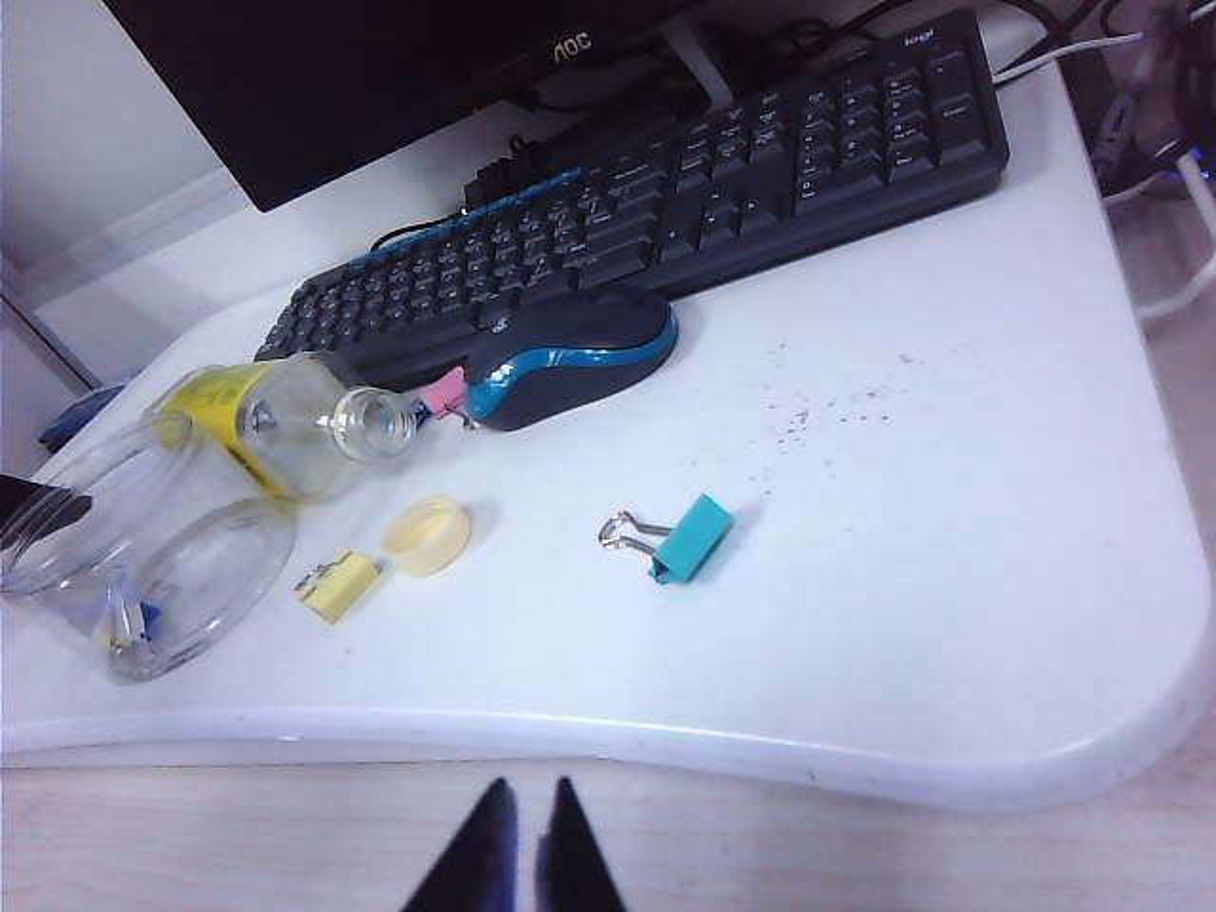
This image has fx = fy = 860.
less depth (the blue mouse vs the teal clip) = The teal clip
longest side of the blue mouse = 9.0 centimetres
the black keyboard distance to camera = 36.0 centimetres
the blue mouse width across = 4.7 centimetres
